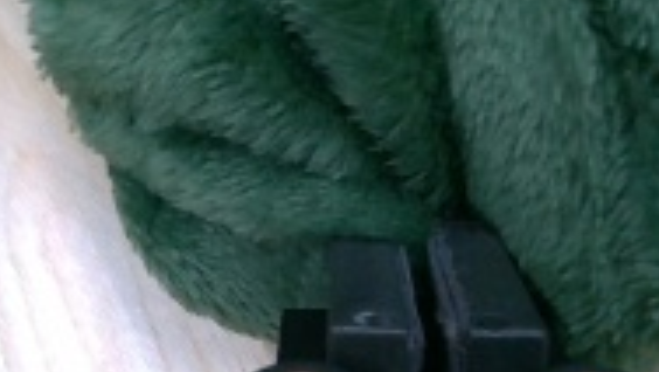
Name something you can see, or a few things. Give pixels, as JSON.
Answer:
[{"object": "fleece", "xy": [387, 138]}]

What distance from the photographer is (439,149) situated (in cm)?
9.0

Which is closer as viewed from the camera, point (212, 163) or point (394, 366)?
point (394, 366)

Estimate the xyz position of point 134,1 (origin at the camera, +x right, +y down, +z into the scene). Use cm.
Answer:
(-2.6, -2.5, 10.3)

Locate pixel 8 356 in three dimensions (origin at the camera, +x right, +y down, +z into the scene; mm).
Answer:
(-54, 29, 128)

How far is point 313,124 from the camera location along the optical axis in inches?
4.17

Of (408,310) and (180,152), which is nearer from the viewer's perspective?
(408,310)

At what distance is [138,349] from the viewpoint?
4.86 inches

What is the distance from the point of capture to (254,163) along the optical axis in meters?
0.106

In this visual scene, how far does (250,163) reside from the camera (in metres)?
0.108

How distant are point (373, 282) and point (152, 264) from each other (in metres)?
0.055

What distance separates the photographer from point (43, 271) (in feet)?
0.436

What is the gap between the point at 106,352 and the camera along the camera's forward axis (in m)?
0.124

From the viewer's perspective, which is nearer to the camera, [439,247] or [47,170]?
[439,247]

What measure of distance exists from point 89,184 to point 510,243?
83mm

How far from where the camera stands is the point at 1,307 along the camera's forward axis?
132 millimetres

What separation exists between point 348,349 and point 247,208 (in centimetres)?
3.4
